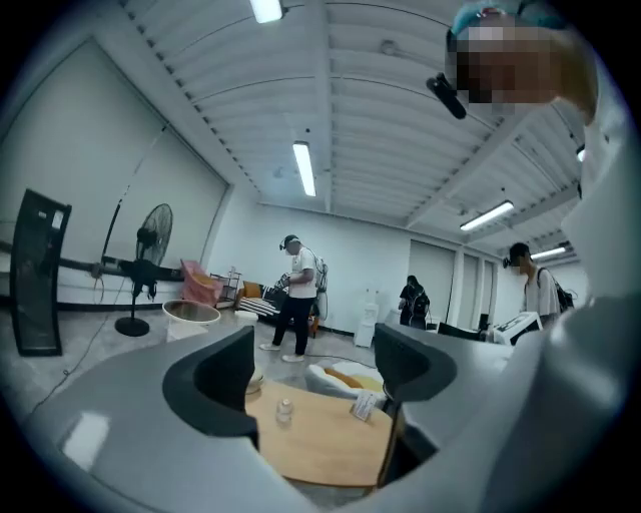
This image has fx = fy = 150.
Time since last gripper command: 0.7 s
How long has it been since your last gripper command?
It has been 0.7 s since my last gripper command.
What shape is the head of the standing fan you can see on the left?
The fan's head is round.
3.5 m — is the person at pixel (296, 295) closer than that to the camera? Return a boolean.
true
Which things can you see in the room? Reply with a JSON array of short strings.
["people", "standing fan", "wooden table", "small clear container", "bin", "ceiling lights", "backpacks", "tall dark panel"]
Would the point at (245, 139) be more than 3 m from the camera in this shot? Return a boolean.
false
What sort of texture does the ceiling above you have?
The ceiling is ribbed, with parallel ridges running across it.
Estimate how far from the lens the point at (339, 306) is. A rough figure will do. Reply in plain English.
That's 3.4 m.
